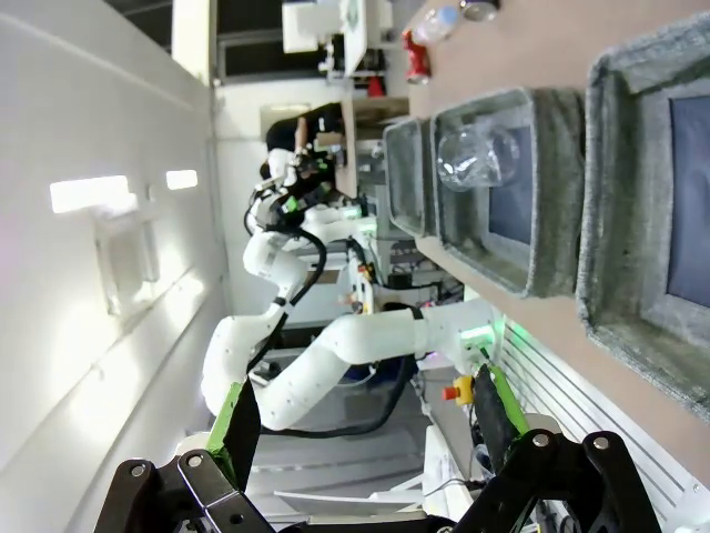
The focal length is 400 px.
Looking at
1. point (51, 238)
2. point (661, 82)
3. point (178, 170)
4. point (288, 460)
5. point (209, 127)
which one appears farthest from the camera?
point (209, 127)

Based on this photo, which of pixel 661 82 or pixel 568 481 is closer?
pixel 568 481

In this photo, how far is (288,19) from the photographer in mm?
4273

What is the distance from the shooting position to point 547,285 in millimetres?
380

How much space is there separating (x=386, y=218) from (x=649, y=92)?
79.71 inches

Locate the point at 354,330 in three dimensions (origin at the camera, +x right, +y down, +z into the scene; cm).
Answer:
(0.4, 11.5, 86.7)

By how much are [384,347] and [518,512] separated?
0.825 meters

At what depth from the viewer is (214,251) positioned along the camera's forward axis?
18.772 ft

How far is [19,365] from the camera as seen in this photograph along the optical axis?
4.868 ft

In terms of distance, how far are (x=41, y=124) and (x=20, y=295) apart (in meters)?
0.986

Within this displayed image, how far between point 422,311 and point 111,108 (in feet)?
9.840

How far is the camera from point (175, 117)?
13.675 ft

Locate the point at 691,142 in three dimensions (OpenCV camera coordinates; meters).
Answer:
(0.255, -0.101, 0.215)

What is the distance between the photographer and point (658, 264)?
0.271 m

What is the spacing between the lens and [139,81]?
3.086m

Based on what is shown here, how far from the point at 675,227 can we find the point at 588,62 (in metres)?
0.195

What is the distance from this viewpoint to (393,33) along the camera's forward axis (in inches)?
151.95

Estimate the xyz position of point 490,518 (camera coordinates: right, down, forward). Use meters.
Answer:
(0.029, 0.050, 0.071)

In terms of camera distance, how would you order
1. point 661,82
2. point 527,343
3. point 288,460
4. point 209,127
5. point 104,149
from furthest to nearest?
point 209,127
point 288,460
point 104,149
point 527,343
point 661,82

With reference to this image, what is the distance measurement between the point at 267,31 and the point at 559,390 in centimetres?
635.6

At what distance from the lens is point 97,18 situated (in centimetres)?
214.0

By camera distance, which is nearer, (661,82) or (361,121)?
(661,82)

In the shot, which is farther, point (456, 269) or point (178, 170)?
point (178, 170)
